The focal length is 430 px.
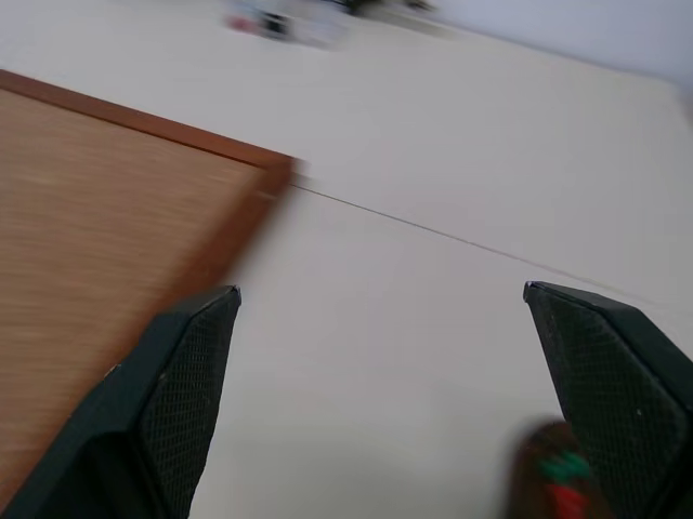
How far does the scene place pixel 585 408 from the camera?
79mm

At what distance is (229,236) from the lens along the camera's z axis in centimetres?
21.4

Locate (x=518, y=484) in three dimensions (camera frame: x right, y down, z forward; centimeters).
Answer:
(6.1, 7.8, 14.5)

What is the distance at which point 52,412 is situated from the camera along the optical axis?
5.55 inches

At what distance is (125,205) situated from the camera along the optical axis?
0.704ft

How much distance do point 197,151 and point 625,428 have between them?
0.247 m

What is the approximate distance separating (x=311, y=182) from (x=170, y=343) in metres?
0.204

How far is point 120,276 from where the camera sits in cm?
18.4

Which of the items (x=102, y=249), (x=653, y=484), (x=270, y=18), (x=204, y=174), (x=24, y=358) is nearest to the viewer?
(x=653, y=484)

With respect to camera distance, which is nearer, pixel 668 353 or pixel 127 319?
pixel 668 353

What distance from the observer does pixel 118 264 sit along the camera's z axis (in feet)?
0.619

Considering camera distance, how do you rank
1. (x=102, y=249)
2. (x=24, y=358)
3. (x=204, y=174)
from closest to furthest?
(x=24, y=358) → (x=102, y=249) → (x=204, y=174)

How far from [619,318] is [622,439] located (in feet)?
0.066

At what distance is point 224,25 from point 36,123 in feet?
0.769

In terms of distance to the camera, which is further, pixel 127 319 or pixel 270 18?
pixel 270 18

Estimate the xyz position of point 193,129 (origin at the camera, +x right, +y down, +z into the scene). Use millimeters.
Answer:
(-94, -83, 269)

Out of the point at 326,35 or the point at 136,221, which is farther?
the point at 326,35

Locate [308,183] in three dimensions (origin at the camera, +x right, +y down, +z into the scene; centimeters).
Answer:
(-2.0, -4.7, 26.3)

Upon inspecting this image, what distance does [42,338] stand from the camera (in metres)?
0.160

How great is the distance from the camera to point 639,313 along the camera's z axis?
7.6 cm

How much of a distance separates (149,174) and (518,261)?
213mm

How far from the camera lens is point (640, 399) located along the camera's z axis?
0.064 m

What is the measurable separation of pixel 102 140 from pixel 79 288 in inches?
4.55
